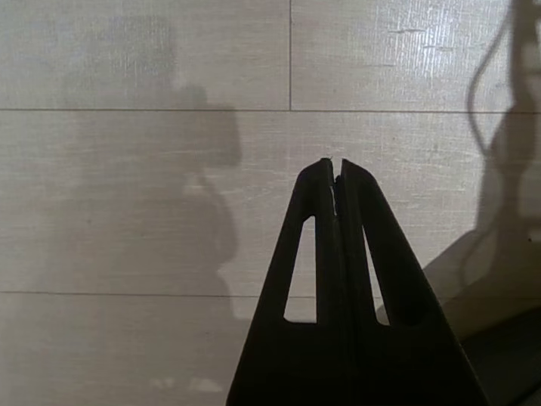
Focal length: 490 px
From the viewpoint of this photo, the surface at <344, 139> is 18.6 in away.
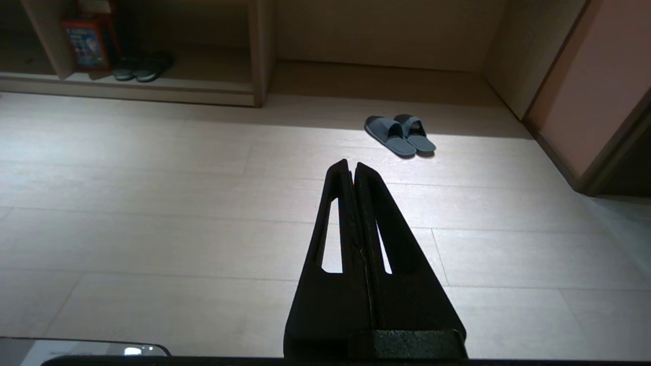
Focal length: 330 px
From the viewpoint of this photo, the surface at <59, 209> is 37.0 in away.
